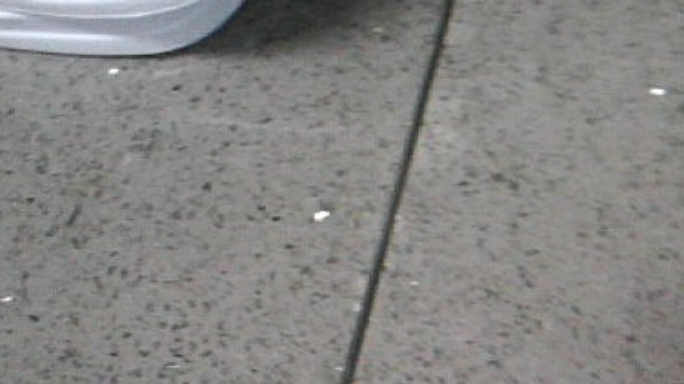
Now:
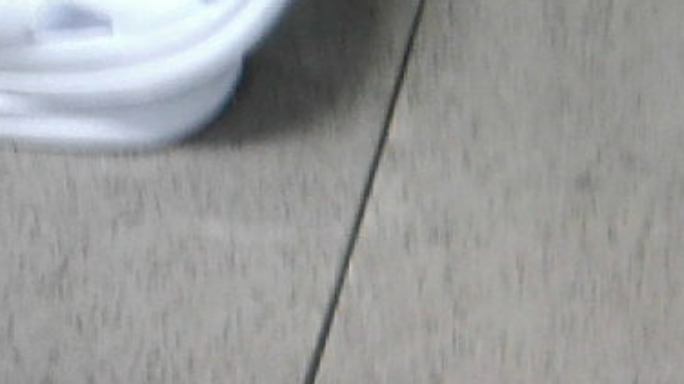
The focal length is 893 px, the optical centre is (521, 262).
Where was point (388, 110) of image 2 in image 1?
[446, 3]
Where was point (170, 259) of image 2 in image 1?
[196, 204]
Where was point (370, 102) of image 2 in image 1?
out of view
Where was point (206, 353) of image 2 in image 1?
[242, 326]
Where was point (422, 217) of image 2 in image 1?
[488, 155]
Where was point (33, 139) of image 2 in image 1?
[31, 43]
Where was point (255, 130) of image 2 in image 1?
[287, 29]
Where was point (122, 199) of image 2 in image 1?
[138, 122]
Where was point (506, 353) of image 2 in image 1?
[585, 341]
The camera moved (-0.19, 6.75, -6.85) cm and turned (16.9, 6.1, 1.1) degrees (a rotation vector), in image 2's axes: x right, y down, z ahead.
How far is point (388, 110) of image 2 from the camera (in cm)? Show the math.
Same point in image 1: (446, 3)
Lens distortion: small
Without the rotation = (446, 3) rotated by (-16.9, -6.1, -1.1) degrees = (351, 274)
Shift in y = 274 - 110 = 164 px
Pixels from centre = 274 - 262 = 12 px
Depth = (focal length * move down - pixels from centre * move ahead) / shift = (893 * 6.75 - 12 * (-6.85)) / 164 = (6027.75 - (-82.2)) / 164 = 6109.95 / 164 = 37.3 cm
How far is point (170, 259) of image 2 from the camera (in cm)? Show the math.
Same point in image 1: (196, 204)
Lens distortion: small
Without the rotation = (196, 204) rotated by (-16.9, -6.1, -1.1) degrees = (74, 483)
Shift in y = 483 - 259 = 224 px
Pixels from centre = 483 - 262 = 221 px
Depth = (focal length * move down - pixels from centre * move ahead) / shift = (893 * 6.75 - 221 * (-6.85)) / 224 = (6027.75 - (-1513.85)) / 224 = 7541.6 / 224 = 33.7 cm
